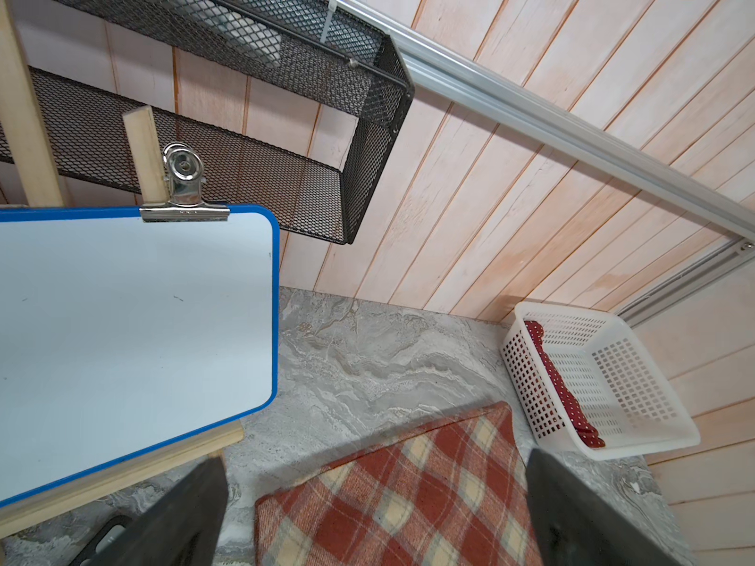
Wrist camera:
Is it true that the whiteboard @ (104, 325) is anywhere but the right half of the image? -> yes
If the image were mistakenly rotated a full 360 degrees, which side of centre would the whiteboard @ (104, 325) land on, right or left? -> left
